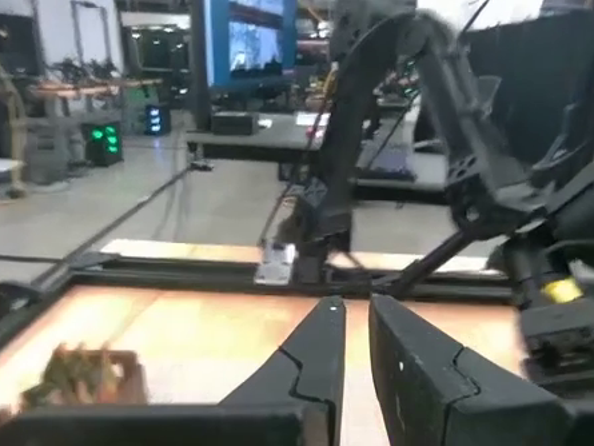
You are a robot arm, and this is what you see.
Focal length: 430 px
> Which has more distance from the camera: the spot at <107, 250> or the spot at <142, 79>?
Between the spot at <142, 79> and the spot at <107, 250>, the greater distance from the camera belongs to the spot at <142, 79>.
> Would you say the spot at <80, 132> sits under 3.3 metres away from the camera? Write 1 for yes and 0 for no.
0
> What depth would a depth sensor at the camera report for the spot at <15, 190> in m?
From where the picture was taken, the spot at <15, 190> is about 3.72 metres away.
